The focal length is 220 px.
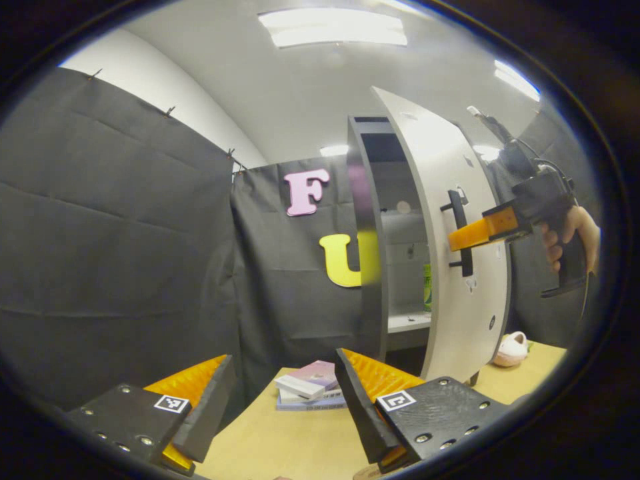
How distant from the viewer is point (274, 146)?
3.067 meters

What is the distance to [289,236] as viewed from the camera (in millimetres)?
1191

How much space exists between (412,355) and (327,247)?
732 millimetres

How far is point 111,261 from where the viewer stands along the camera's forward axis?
43.0cm

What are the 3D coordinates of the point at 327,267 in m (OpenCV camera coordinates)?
(0.042, 0.156, 1.082)

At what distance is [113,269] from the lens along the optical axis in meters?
0.434

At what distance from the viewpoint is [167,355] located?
21.45 inches

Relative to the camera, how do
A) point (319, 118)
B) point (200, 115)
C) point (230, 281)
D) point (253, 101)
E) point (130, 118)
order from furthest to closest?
point (319, 118) > point (253, 101) > point (200, 115) > point (230, 281) > point (130, 118)

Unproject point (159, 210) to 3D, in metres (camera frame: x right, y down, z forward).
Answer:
(-0.643, -0.143, 0.675)

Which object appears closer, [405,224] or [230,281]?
[405,224]

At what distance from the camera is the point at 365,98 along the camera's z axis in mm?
2083

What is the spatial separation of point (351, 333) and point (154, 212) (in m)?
1.092

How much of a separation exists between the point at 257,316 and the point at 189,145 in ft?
3.721

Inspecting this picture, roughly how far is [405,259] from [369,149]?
46.2 centimetres

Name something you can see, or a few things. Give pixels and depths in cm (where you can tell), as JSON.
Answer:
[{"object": "green bottle", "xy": [427, 287], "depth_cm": 50.1}, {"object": "wooden table", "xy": [279, 447]}, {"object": "pink plush toy", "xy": [511, 348]}, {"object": "cabinet door", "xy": [448, 220]}]

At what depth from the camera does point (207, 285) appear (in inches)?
34.71

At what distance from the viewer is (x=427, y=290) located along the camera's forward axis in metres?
0.498

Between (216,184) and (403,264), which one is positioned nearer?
(403,264)
